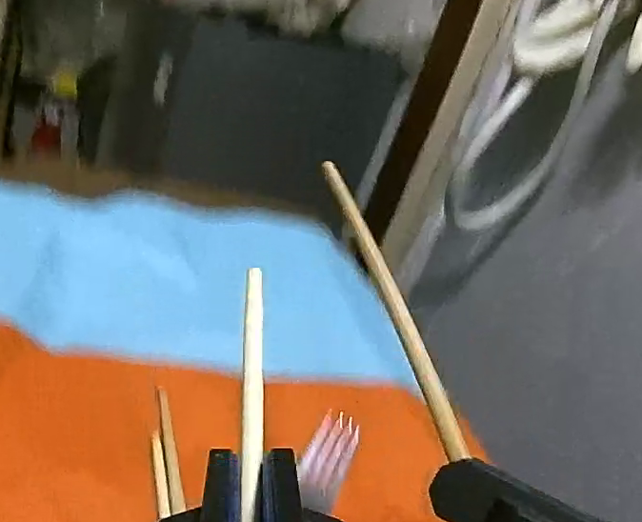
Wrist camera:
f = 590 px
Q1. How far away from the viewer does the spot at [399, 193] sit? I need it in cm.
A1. Approximately 99.6 cm.

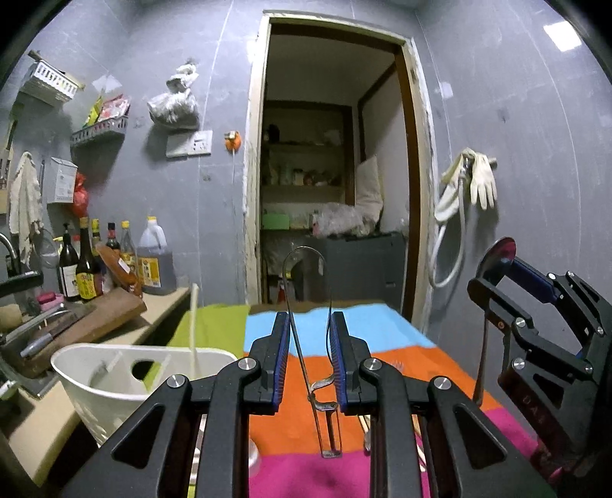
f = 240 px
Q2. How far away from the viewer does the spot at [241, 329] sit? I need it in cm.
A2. Approximately 44.0 cm.

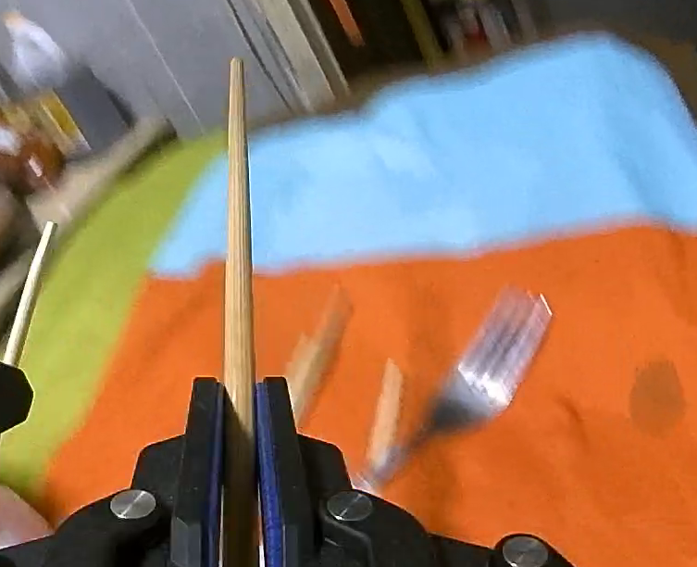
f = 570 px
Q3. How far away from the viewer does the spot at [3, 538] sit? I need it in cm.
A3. Approximately 20.8 cm.

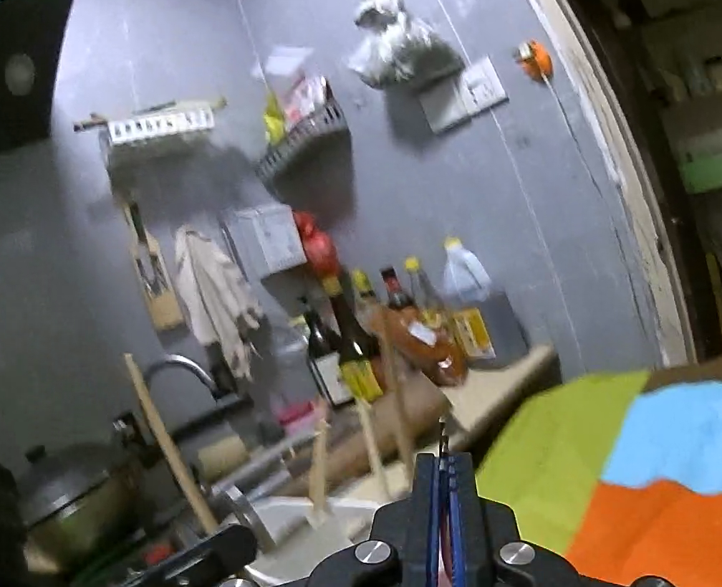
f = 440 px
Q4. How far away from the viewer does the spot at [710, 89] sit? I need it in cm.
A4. Approximately 125.0 cm.

